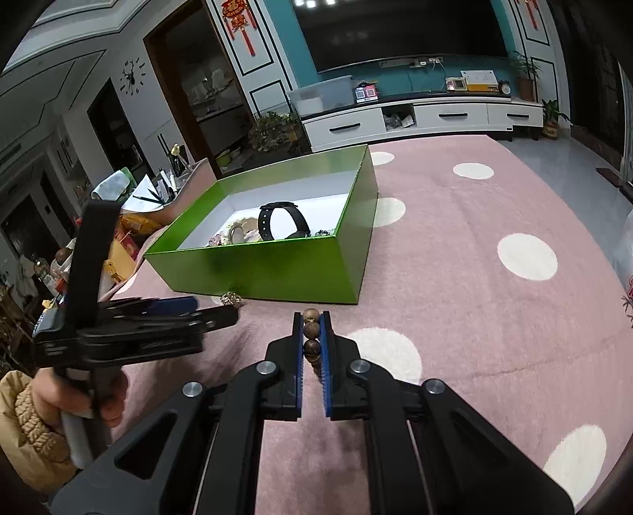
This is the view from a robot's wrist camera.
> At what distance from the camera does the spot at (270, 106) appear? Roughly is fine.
1.87 meters.
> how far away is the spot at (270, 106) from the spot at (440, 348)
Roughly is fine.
2.29 meters.
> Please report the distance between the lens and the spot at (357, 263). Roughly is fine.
0.21 meters.
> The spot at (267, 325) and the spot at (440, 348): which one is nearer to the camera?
The spot at (440, 348).
